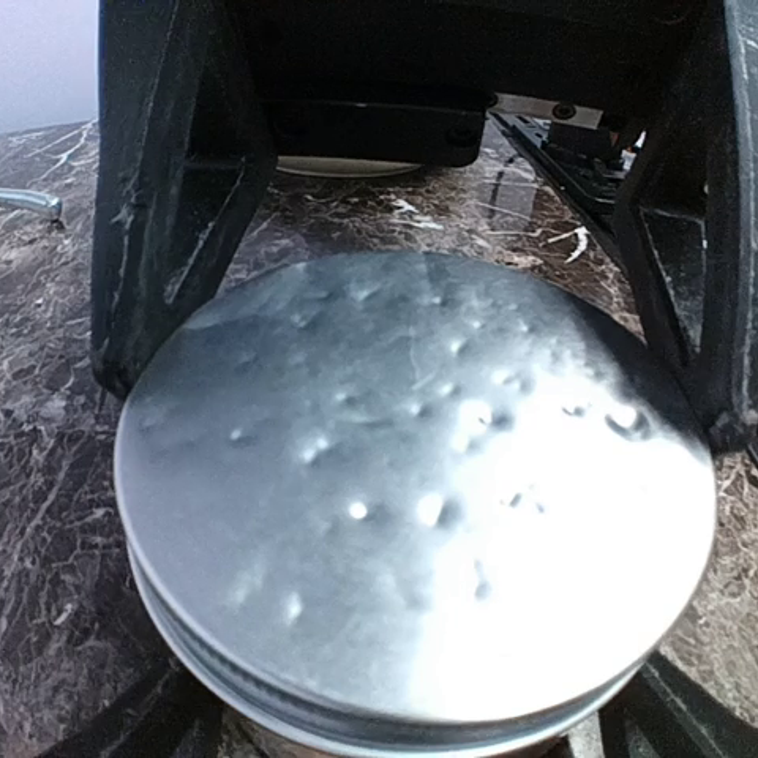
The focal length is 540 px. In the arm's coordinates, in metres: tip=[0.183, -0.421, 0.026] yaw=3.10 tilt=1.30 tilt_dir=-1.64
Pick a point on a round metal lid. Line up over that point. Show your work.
Round metal lid: at (416, 490)
Spot straight below the gripper: (410, 669)
Error right in the image ≈ -0.005 m
Error up in the image ≈ 0.001 m
Image right, in the arm's axes = (cos(yaw), sin(yaw)) = (cos(3.10), sin(3.10)) = (-0.999, 0.042)
Image up, in the arm's axes = (-sin(yaw), cos(yaw)) = (-0.042, -0.999)
Move = error right × image right + error up × image up = -0.005 × (-0.999, 0.042) + 0.001 × (-0.042, -0.999) = (0.005, -0.001) m
Target = tip + move = (0.183, -0.421) + (0.005, -0.001) = (0.188, -0.422) m
Distance to move = √(0.005² + (-0.001)²) = 0.005 m
Lined up to begin with (within 0.02 m)? 0.005 < 0.02, so yes
